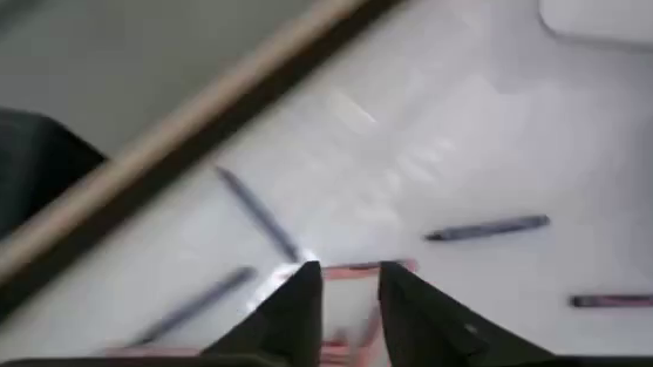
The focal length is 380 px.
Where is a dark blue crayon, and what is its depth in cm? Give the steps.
Position in the image: (531, 222)
Edge pixels: (424, 238), (549, 219)
Size in the image = sqrt((549 - 424)^2 + (238 - 219)^2) = 126 px
True size: about 9.6 cm
Distance from the camera = focal length * true size / size in the image = 380 * 9.6 / 126 = 29.0 cm
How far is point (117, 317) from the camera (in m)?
0.264
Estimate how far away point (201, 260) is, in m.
0.273
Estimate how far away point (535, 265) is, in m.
0.274
